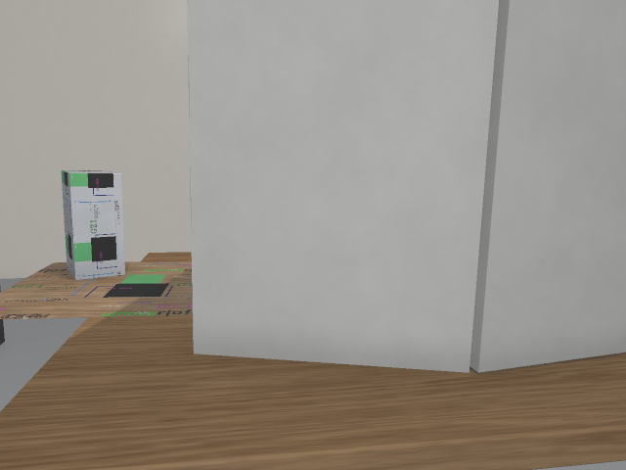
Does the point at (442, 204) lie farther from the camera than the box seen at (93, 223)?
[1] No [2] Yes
1
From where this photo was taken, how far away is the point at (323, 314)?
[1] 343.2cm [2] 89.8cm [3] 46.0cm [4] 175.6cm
3
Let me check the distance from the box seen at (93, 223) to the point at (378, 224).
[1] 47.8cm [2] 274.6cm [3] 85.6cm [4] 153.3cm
1
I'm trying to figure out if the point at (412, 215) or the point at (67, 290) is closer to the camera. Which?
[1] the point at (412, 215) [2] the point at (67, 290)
1
